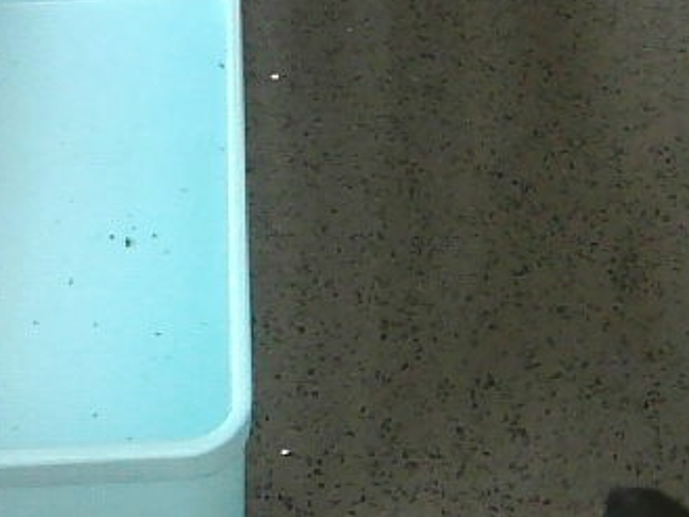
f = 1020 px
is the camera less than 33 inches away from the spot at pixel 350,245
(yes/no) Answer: Yes
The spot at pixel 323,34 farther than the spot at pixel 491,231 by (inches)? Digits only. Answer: 3.1
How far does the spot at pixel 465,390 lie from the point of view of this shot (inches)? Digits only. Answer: 14.0
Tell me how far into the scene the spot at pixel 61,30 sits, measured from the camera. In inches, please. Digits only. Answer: 18.9
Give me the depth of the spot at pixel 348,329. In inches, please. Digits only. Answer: 14.7
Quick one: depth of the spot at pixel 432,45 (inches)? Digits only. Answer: 18.8
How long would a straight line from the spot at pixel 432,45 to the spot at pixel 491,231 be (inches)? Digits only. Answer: 4.5
